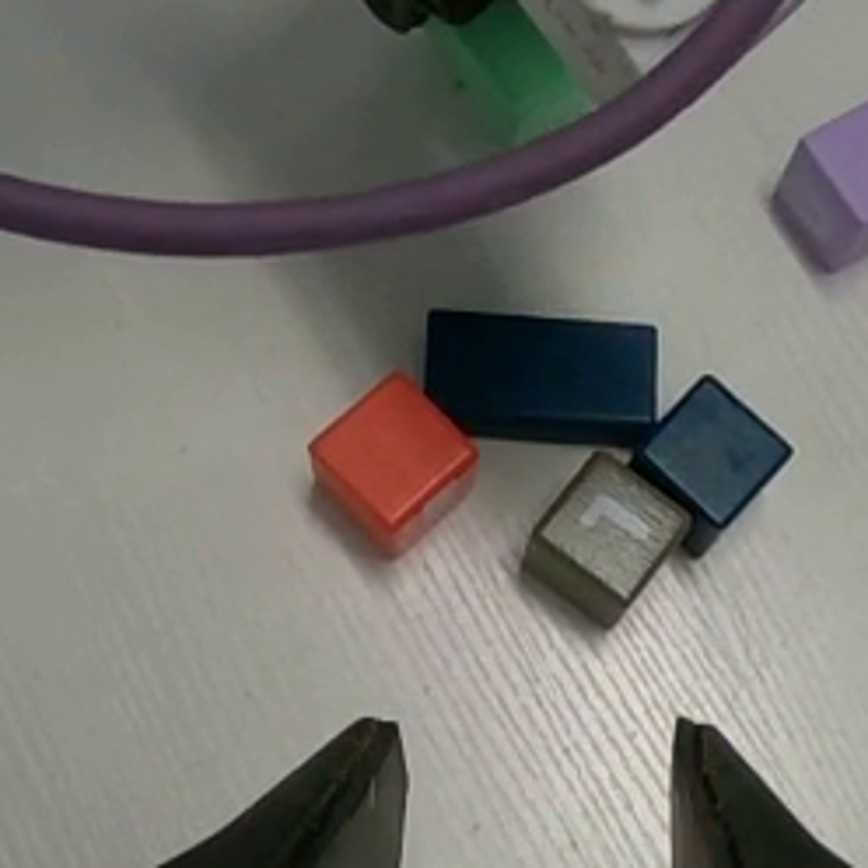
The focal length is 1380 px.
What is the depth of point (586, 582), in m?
0.332
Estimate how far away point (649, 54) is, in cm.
22.7
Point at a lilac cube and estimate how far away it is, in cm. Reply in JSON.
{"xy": [859, 180], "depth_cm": 35.8}
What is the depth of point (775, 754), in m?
0.353
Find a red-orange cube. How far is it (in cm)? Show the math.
Position in the image: (393, 460)
Edge pixels: (346, 414), (442, 511)
Apparent size = sqrt((442 - 346)**2 + (511 - 414)**2) = 136 px
True size ~ 3.2 cm
Distance from the camera = focal length * true size / apparent size = 1380 * 3.2 / 136 = 32.5 cm
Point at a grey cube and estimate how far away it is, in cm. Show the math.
Position in the image: (603, 540)
Edge pixels: (561, 595), (646, 484)
Apparent size = sqrt((646 - 561)**2 + (595 - 484)**2) = 140 px
True size ~ 3.5 cm
Distance from the camera = focal length * true size / apparent size = 1380 * 3.5 / 140 = 34.5 cm
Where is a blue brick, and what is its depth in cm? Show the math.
Position in the image: (509, 376)
Edge pixels: (423, 371), (657, 387)
Apparent size = sqrt((657 - 423)**2 + (387 - 371)**2) = 235 px
True size ~ 6.0 cm
Distance from the camera = focal length * true size / apparent size = 1380 * 6.0 / 235 = 35.2 cm
